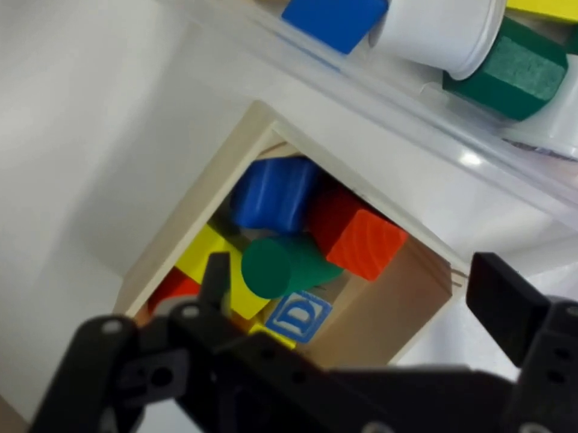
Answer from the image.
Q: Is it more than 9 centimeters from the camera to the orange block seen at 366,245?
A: Yes.
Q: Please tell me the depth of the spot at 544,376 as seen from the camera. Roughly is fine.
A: 9 centimeters.
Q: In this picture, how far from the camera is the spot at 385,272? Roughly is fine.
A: 26 centimeters.
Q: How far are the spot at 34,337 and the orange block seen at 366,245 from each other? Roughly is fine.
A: 20 centimeters.
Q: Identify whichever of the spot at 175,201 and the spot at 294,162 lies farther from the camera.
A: The spot at 175,201.
